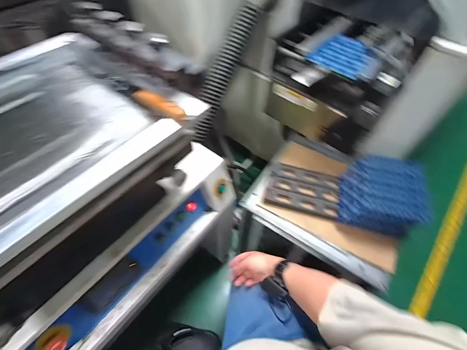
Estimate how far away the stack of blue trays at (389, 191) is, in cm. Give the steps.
Endpoints: (339, 197), (429, 197)
Physical size ≈ 26.5 cm
Size in the image = 429 - 339 = 90 px
Focal length ≈ 250 px
Depth = focal length · physical size / size in the image = 250 · 26.5 / 90 = 73.6 cm
